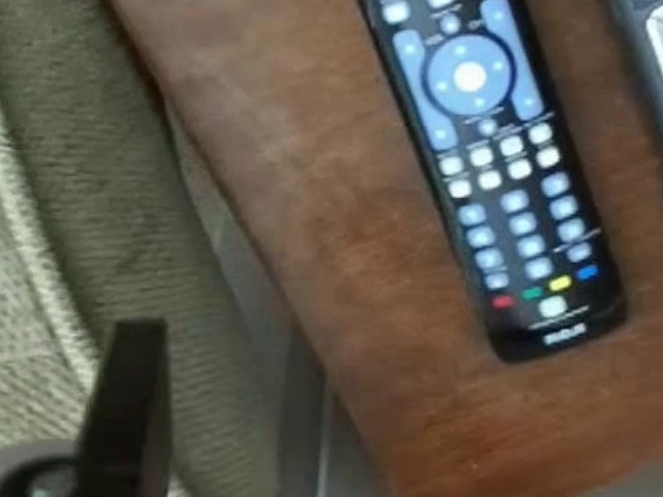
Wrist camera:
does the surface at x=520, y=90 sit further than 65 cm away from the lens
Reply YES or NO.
NO
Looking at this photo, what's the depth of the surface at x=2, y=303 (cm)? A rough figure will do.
Around 32 cm.
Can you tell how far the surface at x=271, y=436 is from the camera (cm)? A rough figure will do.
Somewhere near 42 cm.
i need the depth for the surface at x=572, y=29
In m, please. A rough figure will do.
Maybe 0.41 m.
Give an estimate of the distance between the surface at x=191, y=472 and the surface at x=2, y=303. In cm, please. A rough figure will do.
roughly 8 cm
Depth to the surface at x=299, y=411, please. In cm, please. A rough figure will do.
That's 48 cm.
